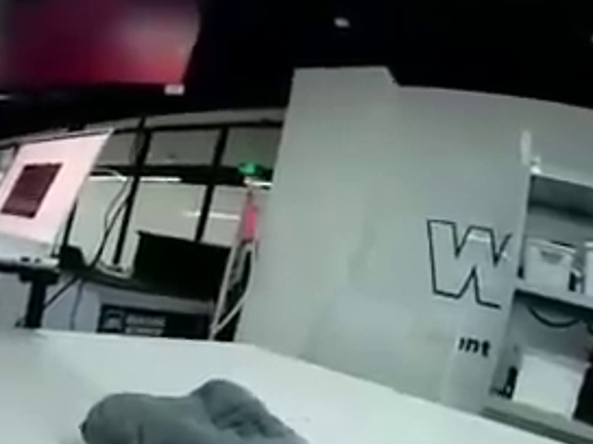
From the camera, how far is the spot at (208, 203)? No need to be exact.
4.1 metres
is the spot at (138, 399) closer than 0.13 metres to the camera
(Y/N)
N
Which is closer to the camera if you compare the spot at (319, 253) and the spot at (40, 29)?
the spot at (40, 29)
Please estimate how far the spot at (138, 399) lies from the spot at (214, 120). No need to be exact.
4.2 metres
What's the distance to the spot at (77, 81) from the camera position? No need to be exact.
0.7 metres
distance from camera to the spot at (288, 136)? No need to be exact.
3.3 metres
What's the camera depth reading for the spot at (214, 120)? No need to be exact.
4.3 metres
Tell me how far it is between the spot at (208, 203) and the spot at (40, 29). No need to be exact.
3.4 metres
